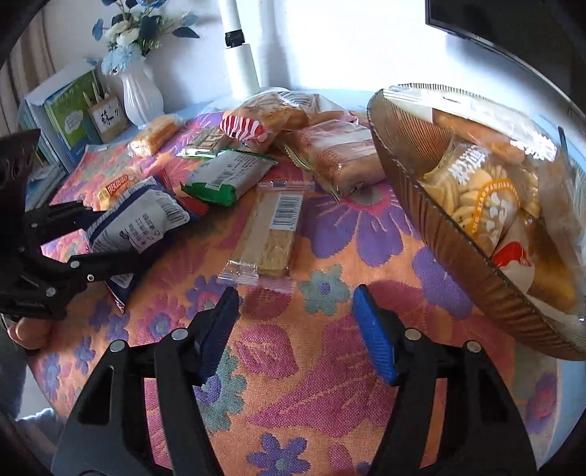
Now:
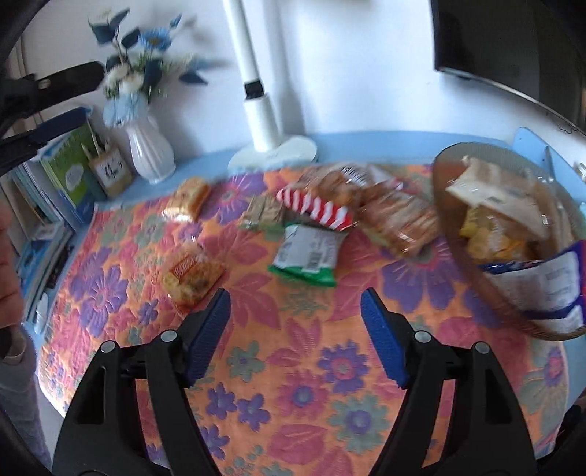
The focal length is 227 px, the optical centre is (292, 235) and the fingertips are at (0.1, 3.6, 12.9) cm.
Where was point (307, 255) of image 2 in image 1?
[218, 174]
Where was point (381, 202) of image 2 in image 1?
[317, 126]
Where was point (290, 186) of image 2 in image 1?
[232, 113]
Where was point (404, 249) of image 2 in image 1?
[330, 175]
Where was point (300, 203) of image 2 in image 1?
[231, 126]
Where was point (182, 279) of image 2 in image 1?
[113, 195]
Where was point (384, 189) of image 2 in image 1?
[331, 118]
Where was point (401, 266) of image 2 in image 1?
[331, 202]
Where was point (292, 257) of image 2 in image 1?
[202, 175]
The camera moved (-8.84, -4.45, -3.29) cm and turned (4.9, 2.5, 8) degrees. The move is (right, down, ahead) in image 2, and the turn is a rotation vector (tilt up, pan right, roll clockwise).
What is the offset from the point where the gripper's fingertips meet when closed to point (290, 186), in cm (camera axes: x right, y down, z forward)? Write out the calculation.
Match in image 1: (232, 113)
Lens distortion: too large to triangulate
Depth ~ 24.8 cm
Right of the camera = (x - centre x) * depth / focal length = (290 - 292) * 24.8 / 227 = -0.2 cm
Down from the camera = (y - centre y) * depth / focal length = (186 - 235) * 24.8 / 227 = -5.4 cm
From the fingertips = (right, down, depth) - fingertips = (-0.2, -5.4, 24.8) - (0.1, 3.6, 12.9) = (-0.3, -9.0, 11.9) cm
Is that point where the fingertips would close? no
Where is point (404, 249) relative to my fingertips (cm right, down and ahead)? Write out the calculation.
Match in image 1: (330, 175)
Lens distortion: too large to triangulate
Depth ~ 19.0 cm
Right of the camera ~ 10.2 cm
Down from the camera ~ 1.3 cm
From the fingertips = (right, down, depth) - fingertips = (10.2, 1.3, 19.0) - (0.1, 3.6, 12.9) = (10.1, -2.3, 6.1) cm
Is that point where the fingertips would close? no
